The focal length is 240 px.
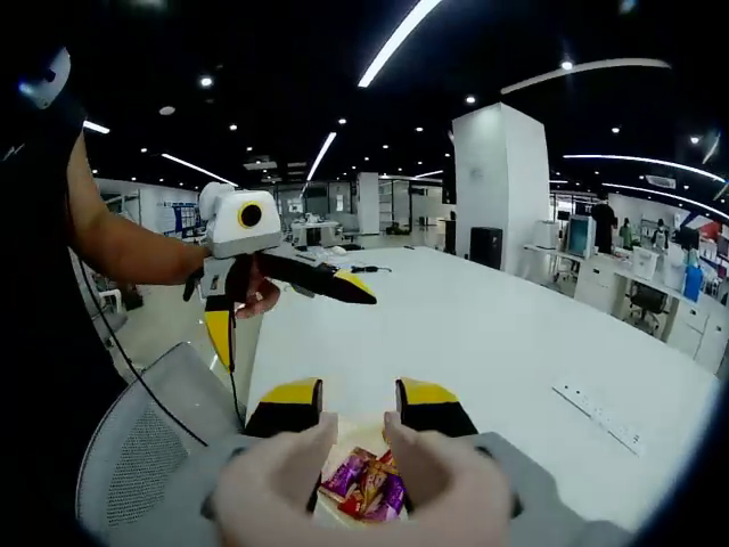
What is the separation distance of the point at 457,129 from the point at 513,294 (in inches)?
122.32

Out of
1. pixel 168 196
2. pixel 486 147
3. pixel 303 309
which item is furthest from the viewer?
pixel 168 196

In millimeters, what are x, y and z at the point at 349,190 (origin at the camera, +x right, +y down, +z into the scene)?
(-345, -2304, 6274)

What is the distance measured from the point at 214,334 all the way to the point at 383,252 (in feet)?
5.338

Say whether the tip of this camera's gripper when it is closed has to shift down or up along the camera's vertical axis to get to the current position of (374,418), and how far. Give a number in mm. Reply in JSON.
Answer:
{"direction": "down", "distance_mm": 181}

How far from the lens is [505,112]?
2.030 meters

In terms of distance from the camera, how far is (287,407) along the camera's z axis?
0.253ft

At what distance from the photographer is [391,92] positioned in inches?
102.69

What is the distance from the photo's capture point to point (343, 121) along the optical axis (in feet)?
11.740

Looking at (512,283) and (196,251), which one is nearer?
(196,251)

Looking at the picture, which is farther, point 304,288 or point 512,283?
point 512,283

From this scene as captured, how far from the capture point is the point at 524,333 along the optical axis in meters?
0.559

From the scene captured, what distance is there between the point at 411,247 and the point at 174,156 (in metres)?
5.473

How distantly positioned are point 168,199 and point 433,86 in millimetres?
6740

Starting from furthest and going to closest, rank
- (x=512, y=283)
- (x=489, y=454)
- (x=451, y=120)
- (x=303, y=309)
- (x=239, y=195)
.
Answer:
1. (x=451, y=120)
2. (x=512, y=283)
3. (x=303, y=309)
4. (x=239, y=195)
5. (x=489, y=454)

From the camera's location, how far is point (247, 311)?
0.852 feet

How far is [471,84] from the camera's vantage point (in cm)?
206.2

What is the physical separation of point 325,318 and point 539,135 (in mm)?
3614

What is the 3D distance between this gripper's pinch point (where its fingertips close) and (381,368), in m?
0.382

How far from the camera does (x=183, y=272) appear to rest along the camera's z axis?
0.265m

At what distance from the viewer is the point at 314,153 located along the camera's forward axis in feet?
17.116

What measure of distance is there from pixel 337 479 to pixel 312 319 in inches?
20.56

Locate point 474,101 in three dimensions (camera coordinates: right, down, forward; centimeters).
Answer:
(152.2, -234.5, 235.7)

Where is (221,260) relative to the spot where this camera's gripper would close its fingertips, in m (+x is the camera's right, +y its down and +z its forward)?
(-0.151, -0.070, 0.084)

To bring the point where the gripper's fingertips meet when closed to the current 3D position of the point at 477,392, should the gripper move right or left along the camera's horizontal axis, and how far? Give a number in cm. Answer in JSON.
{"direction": "right", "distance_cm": 21.0}

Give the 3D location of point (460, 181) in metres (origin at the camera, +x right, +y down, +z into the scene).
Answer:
(1.424, -1.348, 3.070)
